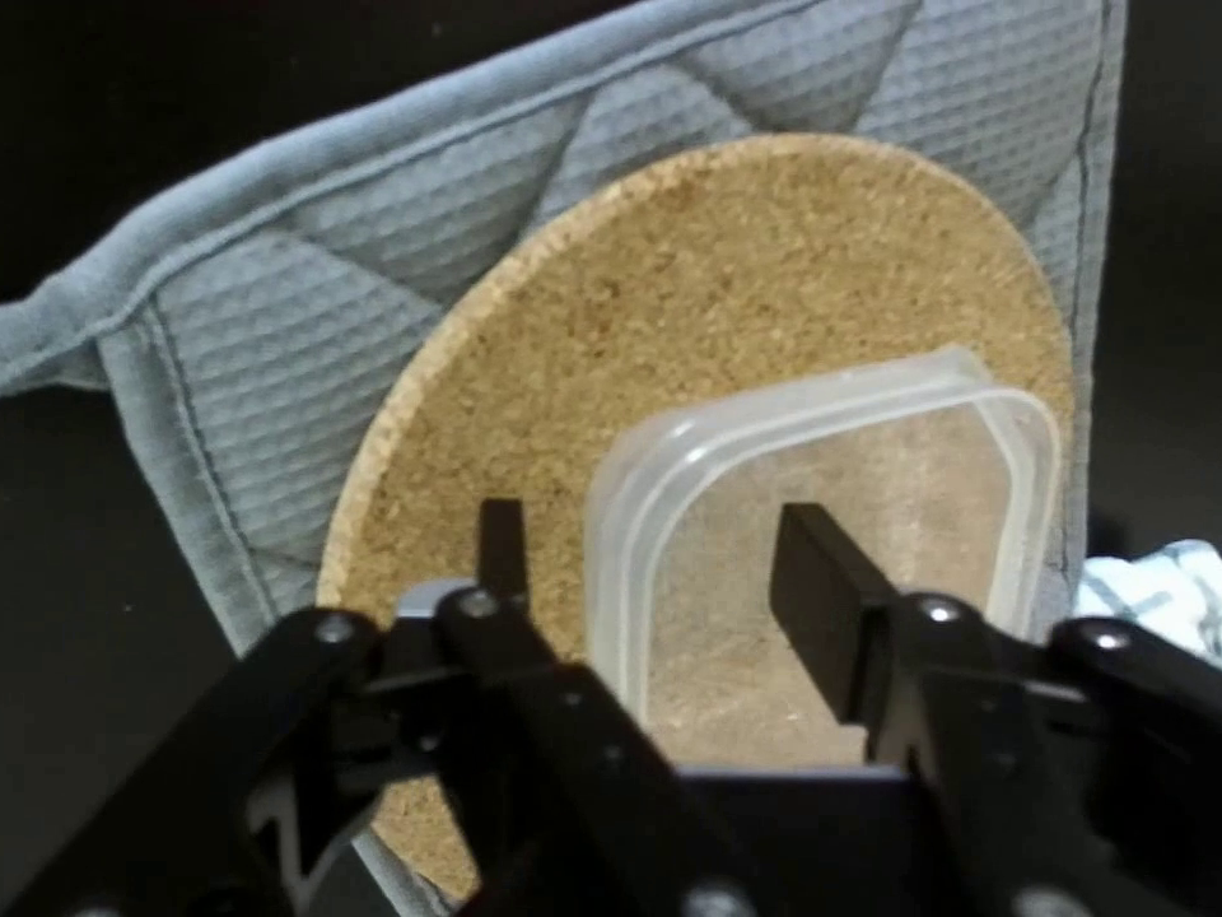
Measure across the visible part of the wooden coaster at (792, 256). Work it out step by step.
Actual size ≈ 14.8 cm
Edge pixels: (326, 546), (1011, 227)
Apparent size = √((1011 − 326)² + (546 − 227)²) = 756 px
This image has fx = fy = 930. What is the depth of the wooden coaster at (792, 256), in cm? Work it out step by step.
Depth = focal length × actual size ÷ apparent size = 930 × 14.8 ÷ 756 = 18.2 cm
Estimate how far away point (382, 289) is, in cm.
15.3
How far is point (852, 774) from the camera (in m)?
0.10
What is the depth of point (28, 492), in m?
0.15
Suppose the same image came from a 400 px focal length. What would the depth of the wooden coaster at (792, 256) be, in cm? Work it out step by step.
Depth = focal length × actual size ÷ apparent size = 400 × 14.8 ÷ 756 = 7.8 cm
